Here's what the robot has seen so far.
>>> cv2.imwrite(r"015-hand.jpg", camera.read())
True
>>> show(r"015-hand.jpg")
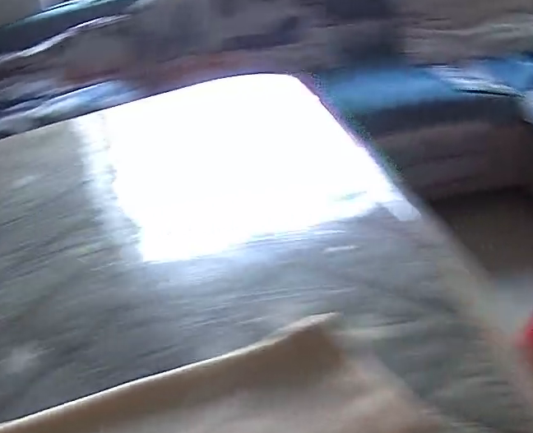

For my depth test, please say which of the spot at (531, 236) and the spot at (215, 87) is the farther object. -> the spot at (531, 236)
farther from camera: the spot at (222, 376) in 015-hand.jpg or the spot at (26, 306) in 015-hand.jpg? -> the spot at (26, 306) in 015-hand.jpg
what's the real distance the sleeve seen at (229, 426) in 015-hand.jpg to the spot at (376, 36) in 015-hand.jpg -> about 82.4in
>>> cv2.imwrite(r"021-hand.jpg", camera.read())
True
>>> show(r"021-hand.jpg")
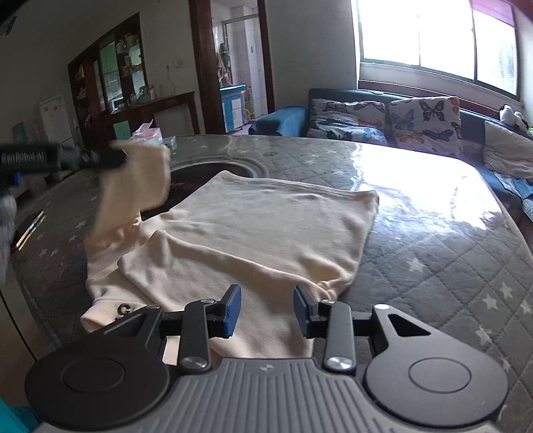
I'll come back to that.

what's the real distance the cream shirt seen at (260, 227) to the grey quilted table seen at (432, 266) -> about 8.4in
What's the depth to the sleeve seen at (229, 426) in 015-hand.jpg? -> about 8.5in
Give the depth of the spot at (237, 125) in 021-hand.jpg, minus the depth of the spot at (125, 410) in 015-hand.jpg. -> 131.2in
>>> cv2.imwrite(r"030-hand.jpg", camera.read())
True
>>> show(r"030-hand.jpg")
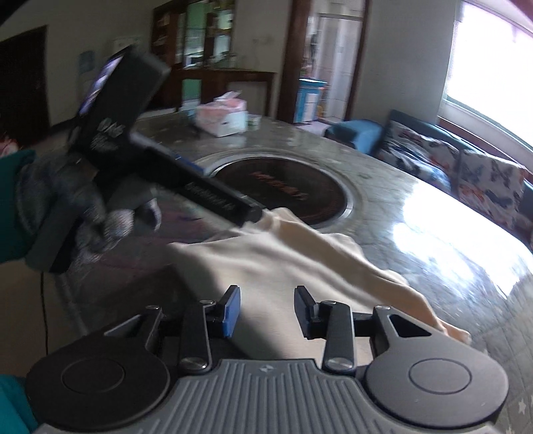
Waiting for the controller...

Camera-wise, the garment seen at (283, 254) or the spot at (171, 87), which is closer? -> the garment seen at (283, 254)
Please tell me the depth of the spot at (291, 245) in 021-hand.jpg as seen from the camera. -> about 10.8in
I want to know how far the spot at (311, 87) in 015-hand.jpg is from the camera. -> about 72.2in
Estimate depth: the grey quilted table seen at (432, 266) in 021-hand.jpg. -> about 9.0in
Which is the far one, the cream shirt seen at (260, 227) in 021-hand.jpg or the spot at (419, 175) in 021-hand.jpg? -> the spot at (419, 175) in 021-hand.jpg
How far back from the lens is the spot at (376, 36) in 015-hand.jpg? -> about 83.9in
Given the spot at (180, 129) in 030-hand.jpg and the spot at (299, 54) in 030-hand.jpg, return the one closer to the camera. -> the spot at (180, 129) in 030-hand.jpg
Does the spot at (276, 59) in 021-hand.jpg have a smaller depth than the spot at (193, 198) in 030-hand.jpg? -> no
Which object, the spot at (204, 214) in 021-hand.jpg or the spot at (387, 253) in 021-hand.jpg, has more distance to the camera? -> the spot at (204, 214) in 021-hand.jpg
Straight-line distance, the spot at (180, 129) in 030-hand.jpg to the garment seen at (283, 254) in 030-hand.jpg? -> about 21.4in
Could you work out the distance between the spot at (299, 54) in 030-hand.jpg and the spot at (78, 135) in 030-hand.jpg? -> about 109.7in
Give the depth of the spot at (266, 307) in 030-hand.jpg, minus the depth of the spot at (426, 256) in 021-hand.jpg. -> -2.1in
